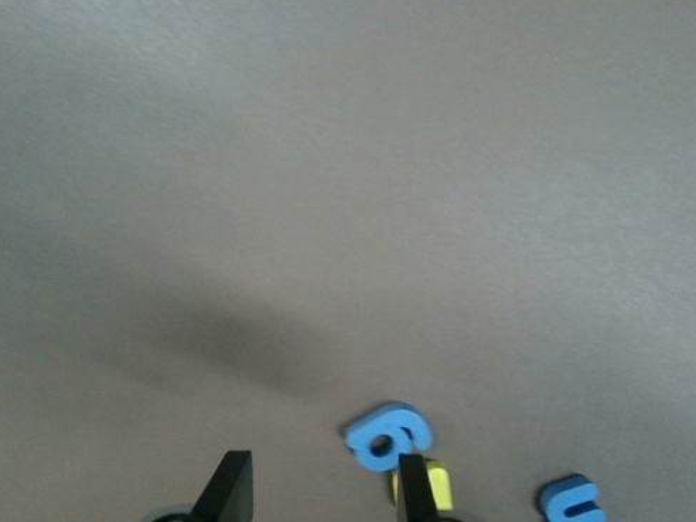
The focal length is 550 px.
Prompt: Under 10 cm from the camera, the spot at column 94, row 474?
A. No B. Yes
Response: A

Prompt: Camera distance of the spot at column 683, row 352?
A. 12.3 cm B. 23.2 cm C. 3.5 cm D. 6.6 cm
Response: B

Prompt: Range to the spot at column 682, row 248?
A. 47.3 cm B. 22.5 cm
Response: B

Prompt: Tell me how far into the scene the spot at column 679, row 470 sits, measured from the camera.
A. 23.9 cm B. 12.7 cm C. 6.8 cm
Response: A

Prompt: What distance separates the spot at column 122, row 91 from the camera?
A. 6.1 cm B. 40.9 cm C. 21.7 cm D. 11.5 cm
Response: C

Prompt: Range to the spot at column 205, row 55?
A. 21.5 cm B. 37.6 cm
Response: A

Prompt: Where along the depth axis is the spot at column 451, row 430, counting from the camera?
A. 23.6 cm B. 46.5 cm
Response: A

